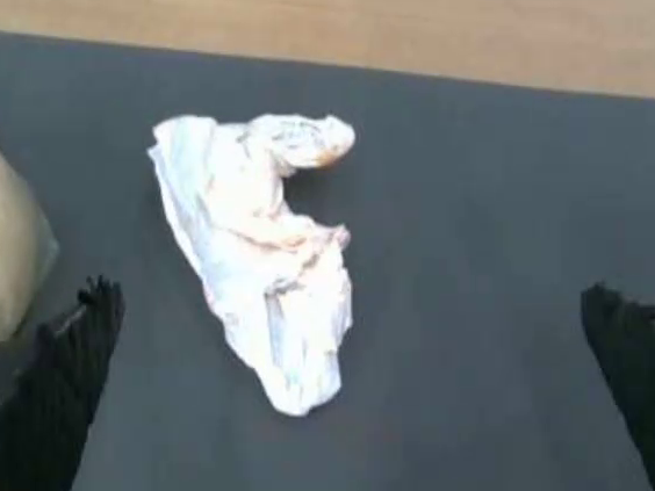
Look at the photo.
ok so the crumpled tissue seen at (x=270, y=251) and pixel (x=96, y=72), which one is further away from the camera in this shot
Pixel (x=96, y=72)
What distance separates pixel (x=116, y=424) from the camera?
16.3 cm
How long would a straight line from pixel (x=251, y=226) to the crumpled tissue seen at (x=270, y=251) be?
0.9 cm
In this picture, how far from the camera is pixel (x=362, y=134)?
25.1 cm
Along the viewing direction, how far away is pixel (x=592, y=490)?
18.2 cm
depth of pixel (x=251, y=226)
19.0 cm
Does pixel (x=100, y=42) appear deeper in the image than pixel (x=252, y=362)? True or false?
True
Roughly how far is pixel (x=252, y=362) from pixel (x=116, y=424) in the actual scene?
4.2 cm
